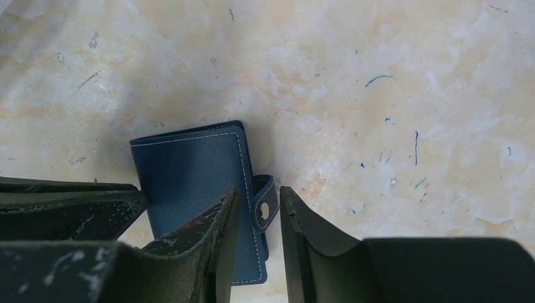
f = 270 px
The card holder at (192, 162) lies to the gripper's left.
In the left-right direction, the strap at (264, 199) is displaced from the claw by 2mm to the right.
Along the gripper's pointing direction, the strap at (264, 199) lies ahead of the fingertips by 7mm.
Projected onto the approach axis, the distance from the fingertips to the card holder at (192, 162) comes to 21mm.
